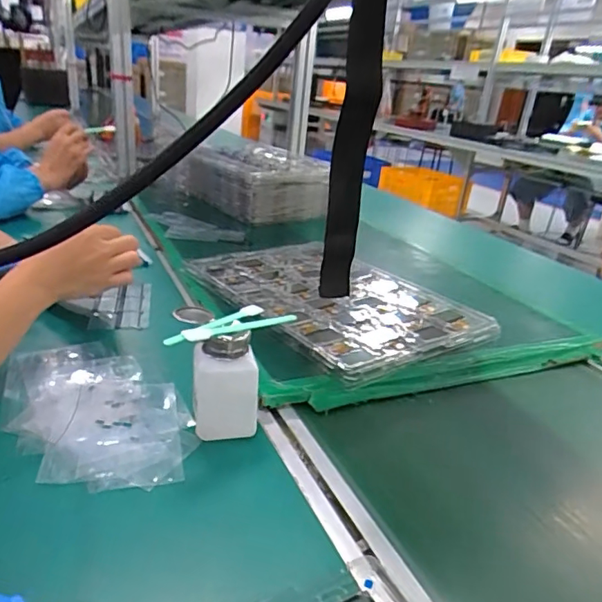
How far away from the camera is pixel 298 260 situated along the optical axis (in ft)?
2.701

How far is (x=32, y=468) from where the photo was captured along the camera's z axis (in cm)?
38.7

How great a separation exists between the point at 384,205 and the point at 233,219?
1.648 feet

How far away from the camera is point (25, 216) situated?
3.322 feet

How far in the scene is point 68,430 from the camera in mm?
430

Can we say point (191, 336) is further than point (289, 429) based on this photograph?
No

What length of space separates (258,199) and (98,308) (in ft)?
1.454

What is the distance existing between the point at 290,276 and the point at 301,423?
1.057ft

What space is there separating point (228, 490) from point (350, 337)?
25.6 cm

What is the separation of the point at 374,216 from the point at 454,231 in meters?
0.202

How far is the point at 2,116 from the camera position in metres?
1.567

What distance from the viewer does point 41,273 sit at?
50.3cm

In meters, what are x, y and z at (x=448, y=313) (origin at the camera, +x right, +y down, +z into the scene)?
(0.195, 0.018, 0.694)

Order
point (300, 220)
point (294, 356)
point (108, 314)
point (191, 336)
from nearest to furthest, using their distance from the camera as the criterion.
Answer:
point (191, 336) → point (294, 356) → point (108, 314) → point (300, 220)

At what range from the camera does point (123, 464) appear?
40.6 cm

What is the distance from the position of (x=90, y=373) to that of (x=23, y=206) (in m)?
0.642

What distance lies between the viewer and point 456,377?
58.7 cm

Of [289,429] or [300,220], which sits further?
[300,220]

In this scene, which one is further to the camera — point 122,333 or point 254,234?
point 254,234

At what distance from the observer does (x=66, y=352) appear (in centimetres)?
55.4

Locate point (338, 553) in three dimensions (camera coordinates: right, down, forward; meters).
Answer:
(0.025, 0.173, 0.342)

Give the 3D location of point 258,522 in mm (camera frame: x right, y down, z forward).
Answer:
(-31, 163, 368)

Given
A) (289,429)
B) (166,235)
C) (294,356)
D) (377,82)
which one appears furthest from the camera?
(166,235)
